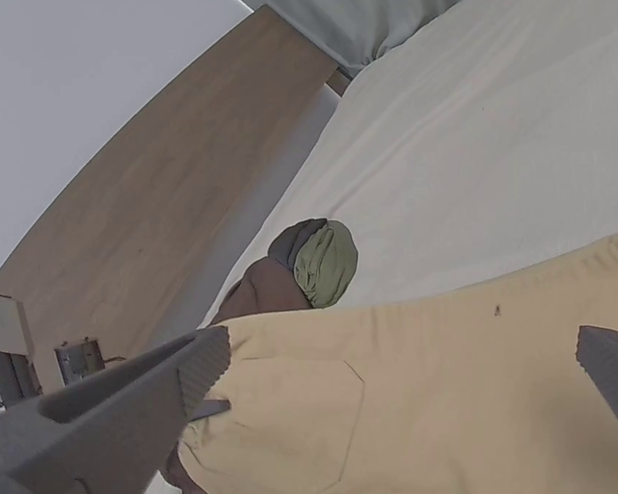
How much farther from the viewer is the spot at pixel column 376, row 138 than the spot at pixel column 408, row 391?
The spot at pixel column 376, row 138 is farther by 45.5 cm.
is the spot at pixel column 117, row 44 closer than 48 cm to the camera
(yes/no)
No.
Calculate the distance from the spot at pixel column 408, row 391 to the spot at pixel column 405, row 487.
7.6 cm
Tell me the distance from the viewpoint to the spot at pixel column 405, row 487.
It's about 26.5 cm away.
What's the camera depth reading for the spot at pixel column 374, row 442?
I'd estimate 31.1 cm.
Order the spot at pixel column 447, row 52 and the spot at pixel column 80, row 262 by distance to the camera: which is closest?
The spot at pixel column 447, row 52, I think.
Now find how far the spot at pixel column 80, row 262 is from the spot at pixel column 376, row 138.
~78.9 cm
